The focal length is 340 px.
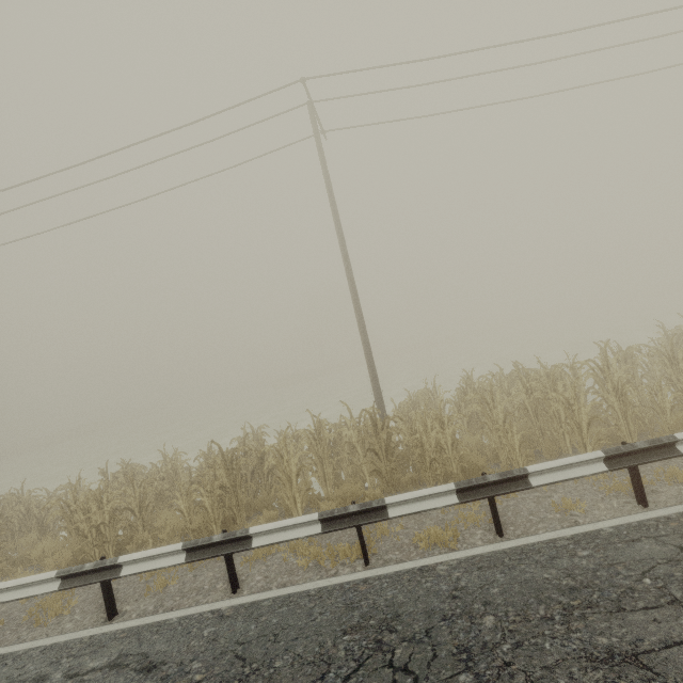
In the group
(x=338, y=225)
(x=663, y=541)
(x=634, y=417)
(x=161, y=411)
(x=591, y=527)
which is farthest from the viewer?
(x=161, y=411)

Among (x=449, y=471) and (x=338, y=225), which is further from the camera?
(x=338, y=225)

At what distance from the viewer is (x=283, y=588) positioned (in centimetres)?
479

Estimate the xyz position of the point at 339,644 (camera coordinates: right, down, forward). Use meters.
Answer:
(-0.02, 3.15, 3.56)

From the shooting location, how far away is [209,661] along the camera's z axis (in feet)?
12.3

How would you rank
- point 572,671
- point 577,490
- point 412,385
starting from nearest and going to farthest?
1. point 572,671
2. point 577,490
3. point 412,385

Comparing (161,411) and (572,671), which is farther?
(161,411)

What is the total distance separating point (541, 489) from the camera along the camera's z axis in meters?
6.02

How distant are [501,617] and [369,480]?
15.5 feet

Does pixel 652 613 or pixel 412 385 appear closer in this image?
pixel 652 613

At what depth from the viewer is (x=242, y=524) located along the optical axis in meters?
7.45

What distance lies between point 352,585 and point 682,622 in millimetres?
3275

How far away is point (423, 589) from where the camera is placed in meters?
4.07

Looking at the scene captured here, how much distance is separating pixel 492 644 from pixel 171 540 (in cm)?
690

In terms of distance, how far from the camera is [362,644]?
3.49 metres

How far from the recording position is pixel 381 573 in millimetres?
4586

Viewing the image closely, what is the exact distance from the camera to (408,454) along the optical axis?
25.6 ft

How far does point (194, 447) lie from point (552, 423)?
21613mm
